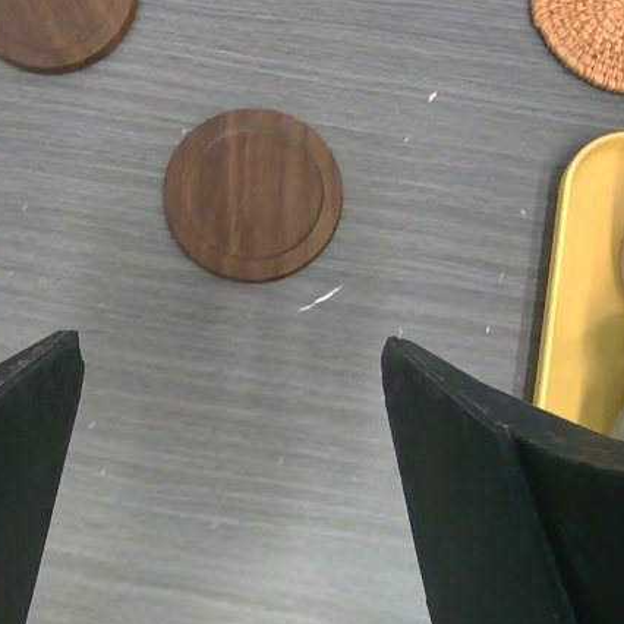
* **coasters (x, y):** (x=252, y=194)
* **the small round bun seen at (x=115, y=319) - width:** can't see any small round bun
